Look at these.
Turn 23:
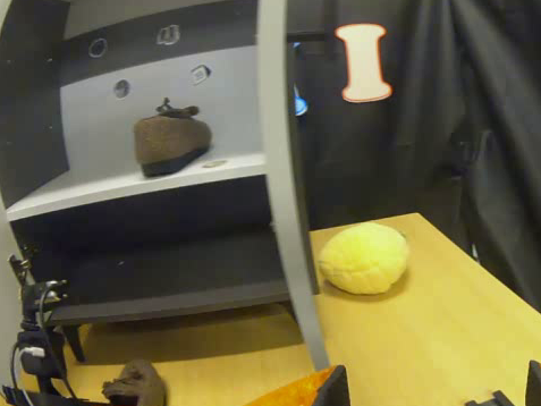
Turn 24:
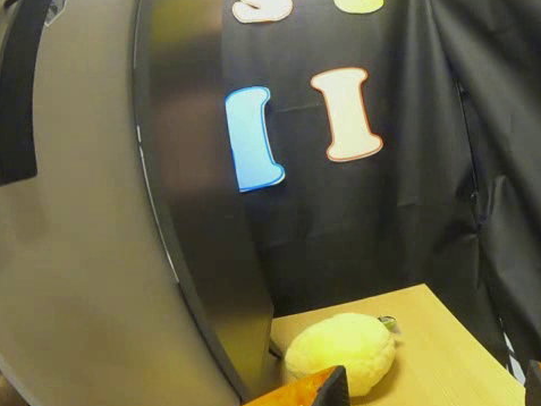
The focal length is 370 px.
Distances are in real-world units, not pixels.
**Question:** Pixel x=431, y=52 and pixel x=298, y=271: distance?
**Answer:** about 0.842 m

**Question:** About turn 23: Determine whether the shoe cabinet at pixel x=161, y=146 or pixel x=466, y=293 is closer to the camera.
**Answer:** the shoe cabinet at pixel x=161, y=146

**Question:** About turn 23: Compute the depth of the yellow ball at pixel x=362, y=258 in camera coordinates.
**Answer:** about 0.665 m

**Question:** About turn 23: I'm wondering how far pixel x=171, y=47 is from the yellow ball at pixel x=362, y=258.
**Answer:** about 0.633 m

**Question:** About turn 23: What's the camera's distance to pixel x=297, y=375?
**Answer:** about 0.490 m

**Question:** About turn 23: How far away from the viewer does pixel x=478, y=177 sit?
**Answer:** about 1.002 m

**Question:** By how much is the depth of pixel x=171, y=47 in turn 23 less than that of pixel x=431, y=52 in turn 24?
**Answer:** 0.275 m

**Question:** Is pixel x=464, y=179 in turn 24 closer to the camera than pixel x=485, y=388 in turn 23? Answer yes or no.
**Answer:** no

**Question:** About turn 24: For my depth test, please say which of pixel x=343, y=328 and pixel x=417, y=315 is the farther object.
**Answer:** pixel x=417, y=315

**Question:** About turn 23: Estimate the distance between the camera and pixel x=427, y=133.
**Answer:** about 1.113 m

